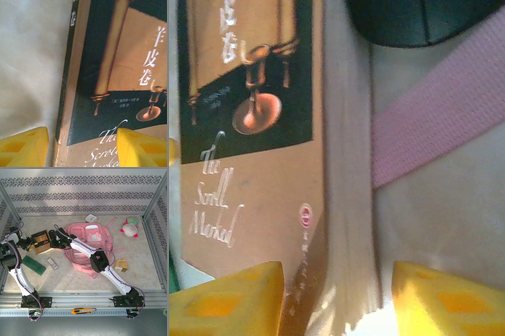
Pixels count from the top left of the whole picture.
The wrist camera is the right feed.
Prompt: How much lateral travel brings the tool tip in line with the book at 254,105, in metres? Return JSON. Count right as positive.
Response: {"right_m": -0.037}

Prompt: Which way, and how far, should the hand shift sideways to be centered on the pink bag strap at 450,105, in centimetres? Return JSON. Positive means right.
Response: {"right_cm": 3.4}

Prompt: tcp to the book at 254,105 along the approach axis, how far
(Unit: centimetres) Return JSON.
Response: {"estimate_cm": 5.2}

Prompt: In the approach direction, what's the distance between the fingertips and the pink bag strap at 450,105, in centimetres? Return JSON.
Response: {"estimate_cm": 1.7}

